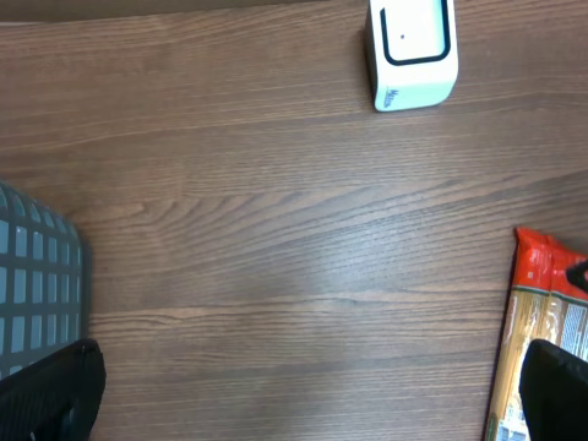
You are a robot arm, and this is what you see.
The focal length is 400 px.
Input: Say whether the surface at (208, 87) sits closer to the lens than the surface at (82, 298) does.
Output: nope
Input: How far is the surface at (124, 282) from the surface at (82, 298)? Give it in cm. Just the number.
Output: 4.5
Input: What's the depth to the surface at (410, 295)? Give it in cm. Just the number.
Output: 44.0
